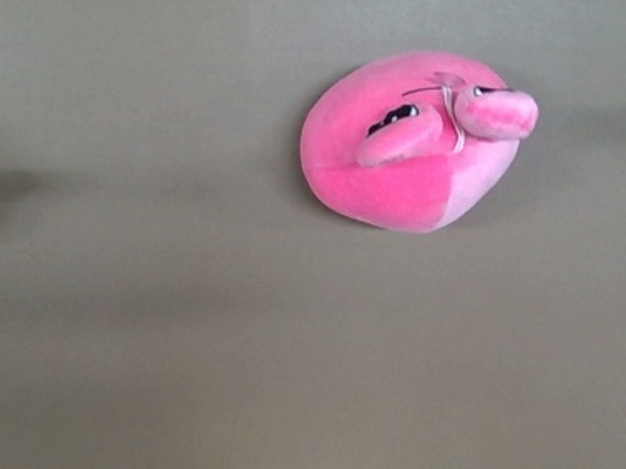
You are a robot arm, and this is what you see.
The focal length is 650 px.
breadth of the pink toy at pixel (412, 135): 16 centimetres
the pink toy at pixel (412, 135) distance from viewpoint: 46 centimetres
